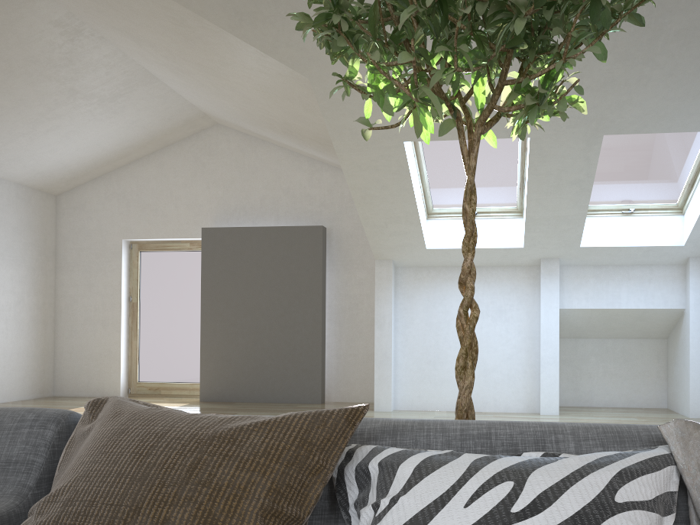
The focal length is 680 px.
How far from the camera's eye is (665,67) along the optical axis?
475cm

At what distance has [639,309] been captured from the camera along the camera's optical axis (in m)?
7.21

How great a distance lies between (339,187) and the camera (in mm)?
9009

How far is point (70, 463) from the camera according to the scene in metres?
1.18

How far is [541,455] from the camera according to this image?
1039 mm

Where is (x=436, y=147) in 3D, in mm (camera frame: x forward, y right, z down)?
(6469, 820, -1074)

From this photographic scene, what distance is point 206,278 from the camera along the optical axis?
894cm

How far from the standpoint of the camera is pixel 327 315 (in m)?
8.86

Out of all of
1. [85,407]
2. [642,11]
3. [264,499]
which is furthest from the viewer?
[642,11]

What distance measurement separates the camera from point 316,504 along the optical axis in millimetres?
1108

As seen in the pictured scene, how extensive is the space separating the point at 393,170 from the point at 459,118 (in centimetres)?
457

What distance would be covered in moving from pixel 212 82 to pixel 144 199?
10.5 ft

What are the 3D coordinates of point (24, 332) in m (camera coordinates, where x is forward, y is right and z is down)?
(9.13, -4.19, 0.93)

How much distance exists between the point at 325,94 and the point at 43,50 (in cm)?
309

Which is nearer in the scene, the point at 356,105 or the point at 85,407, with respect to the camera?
the point at 85,407

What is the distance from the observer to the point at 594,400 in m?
7.98

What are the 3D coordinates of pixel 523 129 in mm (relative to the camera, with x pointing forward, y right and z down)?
(1799, 459, -350)

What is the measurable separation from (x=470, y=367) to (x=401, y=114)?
4196 millimetres

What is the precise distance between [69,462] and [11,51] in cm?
649

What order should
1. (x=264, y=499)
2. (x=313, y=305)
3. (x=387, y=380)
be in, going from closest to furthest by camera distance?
(x=264, y=499) < (x=387, y=380) < (x=313, y=305)

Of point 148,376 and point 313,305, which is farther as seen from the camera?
point 148,376

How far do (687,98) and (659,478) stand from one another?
15.7 ft

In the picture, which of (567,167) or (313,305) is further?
(313,305)
